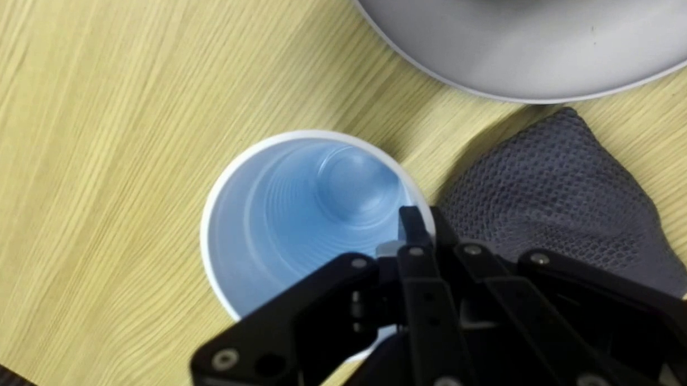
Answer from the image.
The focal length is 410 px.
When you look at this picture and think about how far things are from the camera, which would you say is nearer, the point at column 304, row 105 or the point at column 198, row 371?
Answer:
The point at column 198, row 371
